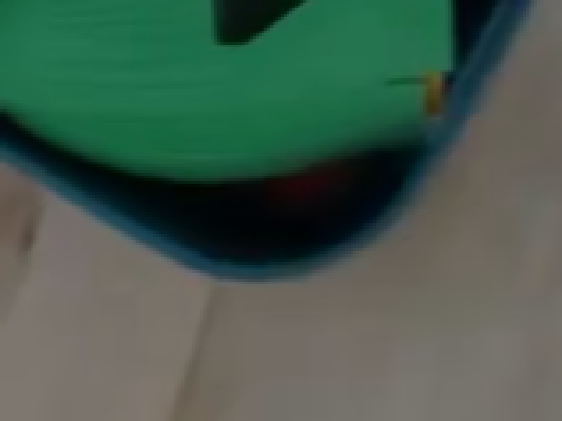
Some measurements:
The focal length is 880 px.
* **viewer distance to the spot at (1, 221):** 21 centimeters
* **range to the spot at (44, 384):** 21 centimeters
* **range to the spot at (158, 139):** 14 centimeters
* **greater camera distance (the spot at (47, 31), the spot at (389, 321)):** the spot at (389, 321)
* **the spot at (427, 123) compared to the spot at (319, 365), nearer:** the spot at (427, 123)
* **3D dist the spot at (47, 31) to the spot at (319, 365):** 9 centimeters
